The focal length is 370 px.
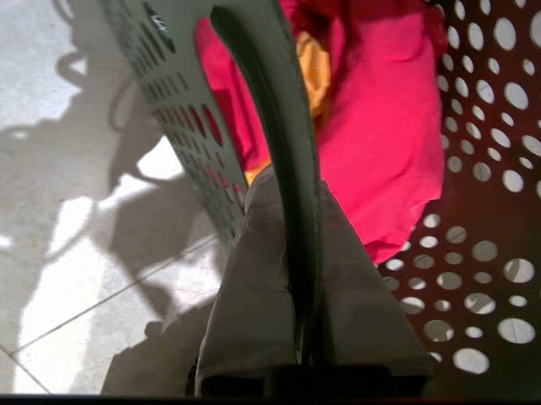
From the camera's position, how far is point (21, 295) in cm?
44.2

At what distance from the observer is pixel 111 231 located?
0.463 meters

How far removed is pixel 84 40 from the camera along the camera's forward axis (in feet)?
1.321

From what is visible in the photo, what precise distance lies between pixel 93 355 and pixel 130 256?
0.502 ft

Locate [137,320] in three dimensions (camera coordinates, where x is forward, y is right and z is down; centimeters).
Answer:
(50.4, -18.9, 16.6)

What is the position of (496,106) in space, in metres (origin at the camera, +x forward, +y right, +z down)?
(0.245, 0.148, -0.064)

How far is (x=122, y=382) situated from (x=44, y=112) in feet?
1.251

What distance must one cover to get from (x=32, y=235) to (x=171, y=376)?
0.283 meters

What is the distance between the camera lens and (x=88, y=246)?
0.457m

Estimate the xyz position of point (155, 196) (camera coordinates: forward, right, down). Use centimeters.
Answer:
(47.3, -15.1, -0.9)

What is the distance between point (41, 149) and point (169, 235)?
0.185 meters

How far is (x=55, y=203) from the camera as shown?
43.2cm

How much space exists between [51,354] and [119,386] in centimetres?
10.8

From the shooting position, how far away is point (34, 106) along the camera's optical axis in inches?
15.76

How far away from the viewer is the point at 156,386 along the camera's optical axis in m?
0.538

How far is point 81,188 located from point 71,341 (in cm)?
21.2

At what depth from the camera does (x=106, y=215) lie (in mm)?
456

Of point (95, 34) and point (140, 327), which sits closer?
point (95, 34)

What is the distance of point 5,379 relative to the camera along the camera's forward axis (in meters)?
0.458
